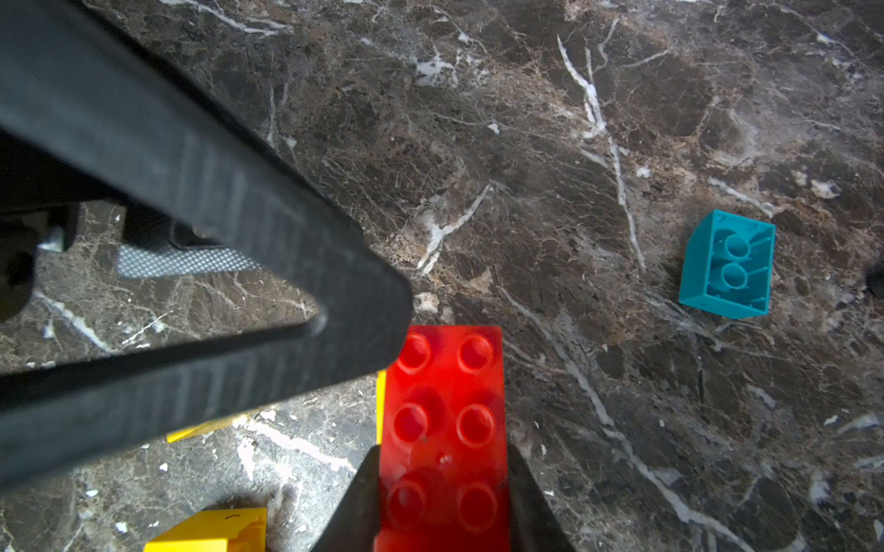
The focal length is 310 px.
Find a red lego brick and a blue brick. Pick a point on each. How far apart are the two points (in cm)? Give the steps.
Red lego brick: pixel (443, 443), depth ≈ 7.6 cm
Blue brick: pixel (729, 257), depth ≈ 16.7 cm
Offset across the image ≈ 16.4 cm
Depth offset = 16.7 − 7.6 = 9.1 cm
Distance = √(offset across the image² + depth offset²) = √(16.4² + 9.1²) = 18.8 cm
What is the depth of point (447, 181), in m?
0.206
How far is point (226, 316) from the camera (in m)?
0.193
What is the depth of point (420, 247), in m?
0.197
